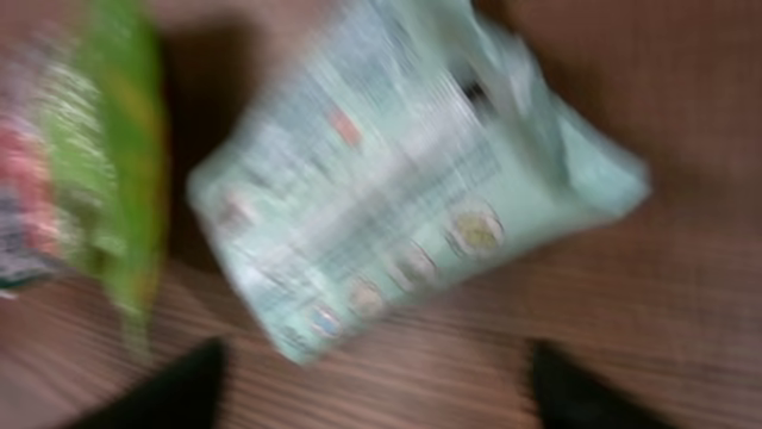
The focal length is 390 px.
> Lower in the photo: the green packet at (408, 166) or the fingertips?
the fingertips
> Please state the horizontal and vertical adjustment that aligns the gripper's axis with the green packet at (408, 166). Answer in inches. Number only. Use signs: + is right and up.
[0.3, 1.7]
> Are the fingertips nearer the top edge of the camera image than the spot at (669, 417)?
yes
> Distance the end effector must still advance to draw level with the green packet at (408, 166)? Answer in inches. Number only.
0.6
